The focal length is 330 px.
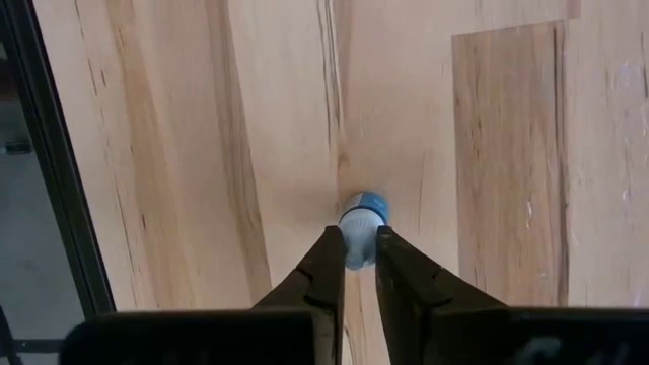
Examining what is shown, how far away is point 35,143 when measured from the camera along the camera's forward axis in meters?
0.162

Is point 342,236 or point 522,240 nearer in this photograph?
point 342,236

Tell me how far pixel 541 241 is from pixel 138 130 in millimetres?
183

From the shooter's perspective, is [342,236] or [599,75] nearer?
[342,236]

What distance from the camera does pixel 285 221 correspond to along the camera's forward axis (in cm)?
14.9

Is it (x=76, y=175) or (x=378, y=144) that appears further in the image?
(x=76, y=175)

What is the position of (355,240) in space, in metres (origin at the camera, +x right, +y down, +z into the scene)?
(0.008, 0.018, 0.107)

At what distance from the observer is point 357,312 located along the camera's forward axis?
152 mm

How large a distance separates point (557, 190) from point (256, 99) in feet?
0.417

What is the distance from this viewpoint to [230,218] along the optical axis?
0.153 meters

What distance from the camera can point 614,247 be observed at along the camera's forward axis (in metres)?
0.128

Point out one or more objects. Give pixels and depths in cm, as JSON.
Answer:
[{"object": "tiny food coloring bottle", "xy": [360, 225], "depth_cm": 10.8}]

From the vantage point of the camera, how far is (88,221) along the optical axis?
16.7cm

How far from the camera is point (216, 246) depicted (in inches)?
6.21

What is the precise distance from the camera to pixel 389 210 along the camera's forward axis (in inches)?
5.51

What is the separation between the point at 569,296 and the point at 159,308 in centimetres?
19.4

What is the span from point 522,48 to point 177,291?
18.8cm

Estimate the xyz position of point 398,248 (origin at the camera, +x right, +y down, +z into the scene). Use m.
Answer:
(0.018, 0.017, 0.086)
